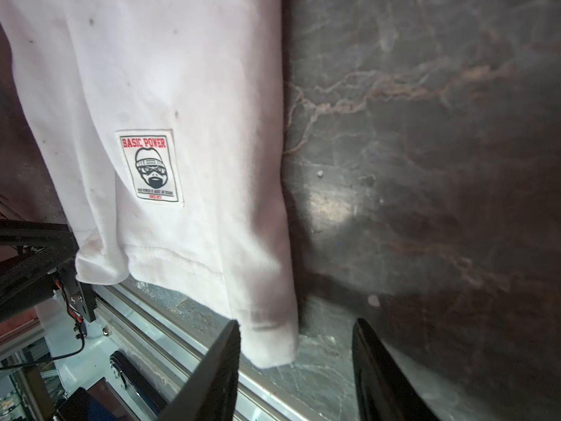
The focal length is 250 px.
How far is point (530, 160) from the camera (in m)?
0.062
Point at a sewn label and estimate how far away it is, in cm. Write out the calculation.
Pixel: (148, 147)
Opposite edges: (144, 130), (155, 200)
Span in pixels = sqrt((155 - 144)^2 + (200 - 130)^2) = 71 px
Physical span: about 3.5 cm
Depth = focal length * physical span / span in pixels = 250 * 3.5 / 71 = 12.3 cm
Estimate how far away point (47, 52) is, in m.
0.147
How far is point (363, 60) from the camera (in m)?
0.076
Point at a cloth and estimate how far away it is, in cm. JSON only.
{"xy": [145, 54], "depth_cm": 10.7}
